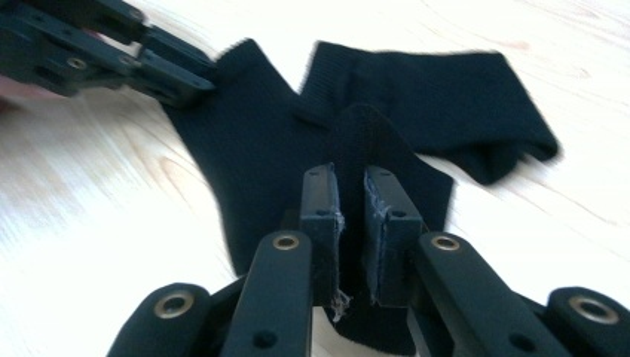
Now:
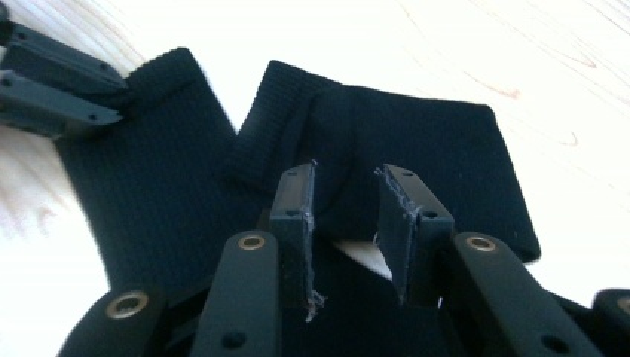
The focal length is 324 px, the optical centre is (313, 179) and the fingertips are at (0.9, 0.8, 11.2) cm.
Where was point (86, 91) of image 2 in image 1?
[191, 68]
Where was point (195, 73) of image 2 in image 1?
[260, 56]
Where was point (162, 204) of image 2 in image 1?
[246, 144]
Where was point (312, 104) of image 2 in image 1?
[354, 66]
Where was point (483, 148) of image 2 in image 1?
[499, 82]
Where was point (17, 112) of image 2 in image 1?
[152, 78]
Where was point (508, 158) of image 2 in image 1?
[522, 87]
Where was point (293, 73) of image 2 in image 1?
[334, 47]
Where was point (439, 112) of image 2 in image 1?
[458, 63]
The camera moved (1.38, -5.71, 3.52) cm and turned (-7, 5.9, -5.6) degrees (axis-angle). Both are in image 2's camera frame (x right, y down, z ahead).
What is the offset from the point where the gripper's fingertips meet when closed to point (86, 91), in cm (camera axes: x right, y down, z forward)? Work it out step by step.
In image 1: (191, 68)
Lens distortion: small
Without the rotation = (191, 68) rotated by (7, -5.9, 5.6) degrees = (158, 1)
Shift in y = 1 - 91 = -90 px
Pixels from centre = 1 - 179 = -178 px
Depth = (focal length * move down - pixels from centre * move ahead) / shift = (324 * (-5.71) - (-178) * 3.52) / (-90) = (-1850.04 - (-626.56)) / (-90) = -1223.48 / (-90) = 13.6 cm
Right of the camera = (x - centre x) * depth / focal length = (86 - 313) * 13.6 / 324 = -9.5 cm
Down from the camera = (y - centre y) * depth / focal length = (91 - 179) * 13.6 / 324 = -3.7 cm
Offset = (right, down, depth) - fingertips = (-9.5, -3.7, 13.6) - (0.9, 0.8, 11.2) = (-10.4, -4.5, 2.4) cm
Would closing now pinch that exact spot? no
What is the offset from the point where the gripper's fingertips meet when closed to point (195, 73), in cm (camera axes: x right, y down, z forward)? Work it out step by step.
In image 1: (260, 56)
Lens distortion: small
Without the rotation = (260, 56) rotated by (7, -5.9, 5.6) degrees = (236, -2)
Shift in y = -2 - 73 = -75 px
Pixels from centre = -2 - 179 = -181 px
Depth = (focal length * move down - pixels from centre * move ahead) / shift = (324 * (-5.71) - (-181) * 3.52) / (-75) = (-1850.04 - (-637.12)) / (-75) = -1212.92 / (-75) = 16.2 cm
Right of the camera = (x - centre x) * depth / focal length = (195 - 313) * 16.2 / 324 = -5.9 cm
Down from the camera = (y - centre y) * depth / focal length = (73 - 179) * 16.2 / 324 = -5.3 cm
Offset = (right, down, depth) - fingertips = (-5.9, -5.3, 16.2) - (0.9, 0.8, 11.2) = (-6.8, -6.1, 5.0) cm
Would closing now pinch that exact spot? no
